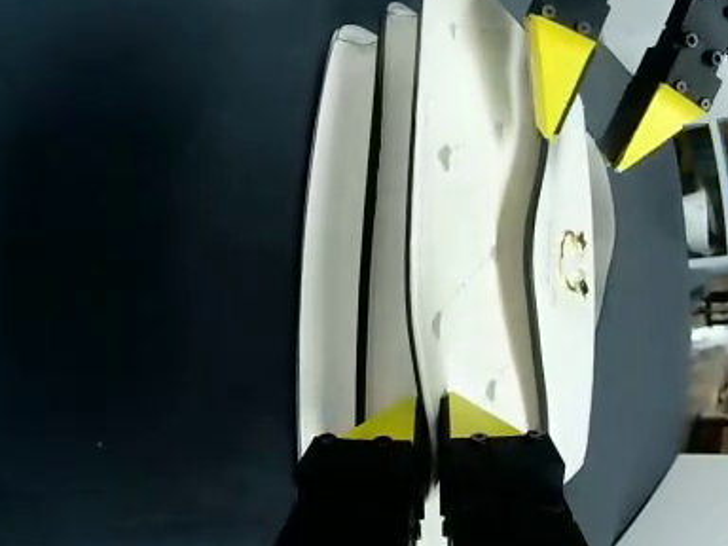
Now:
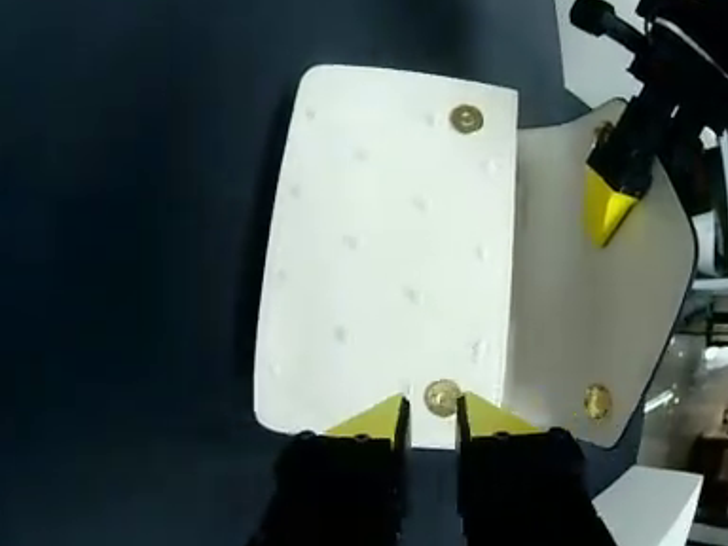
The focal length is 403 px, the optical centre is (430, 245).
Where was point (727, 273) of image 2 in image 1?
[722, 251]
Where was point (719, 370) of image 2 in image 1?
[709, 350]
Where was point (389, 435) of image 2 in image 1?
on the gripper
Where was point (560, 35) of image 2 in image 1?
out of view
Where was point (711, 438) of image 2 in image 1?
[709, 418]
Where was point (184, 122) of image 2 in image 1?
[170, 14]
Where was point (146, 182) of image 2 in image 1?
[101, 103]
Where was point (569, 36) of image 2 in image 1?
out of view
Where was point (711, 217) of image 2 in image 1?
[701, 195]
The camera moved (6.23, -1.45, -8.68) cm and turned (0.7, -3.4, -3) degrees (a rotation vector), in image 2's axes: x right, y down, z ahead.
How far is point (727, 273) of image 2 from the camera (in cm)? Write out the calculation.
Match in image 1: (722, 251)
Lens distortion: too large to triangulate
Depth by eye ≈ 197.8 cm
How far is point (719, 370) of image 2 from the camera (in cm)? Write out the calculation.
Match in image 1: (709, 350)
Lens distortion: too large to triangulate
Depth by eye ≈ 303.3 cm
